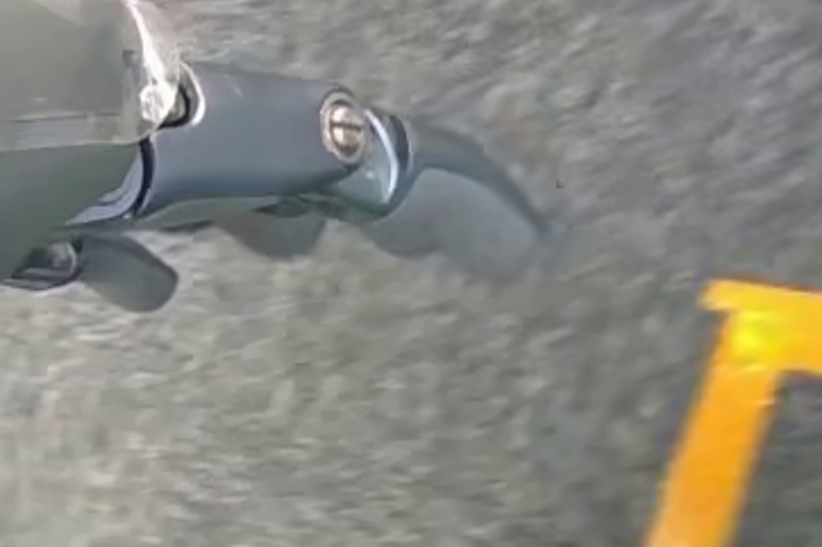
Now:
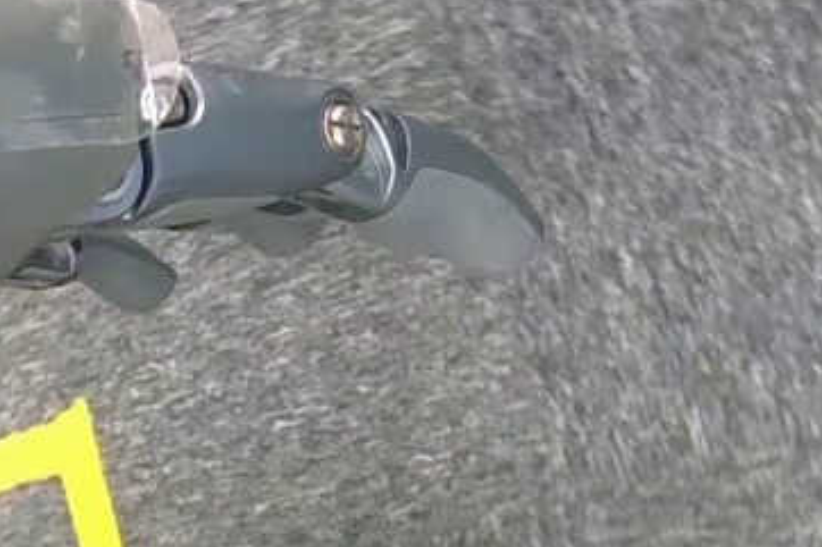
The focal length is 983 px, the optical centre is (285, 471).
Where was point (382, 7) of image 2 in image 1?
out of view
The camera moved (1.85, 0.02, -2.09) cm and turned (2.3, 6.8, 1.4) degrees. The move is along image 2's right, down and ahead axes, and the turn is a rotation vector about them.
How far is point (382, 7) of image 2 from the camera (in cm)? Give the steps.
In image 1: out of view, so can't triangulate
Depth: about 40.9 cm
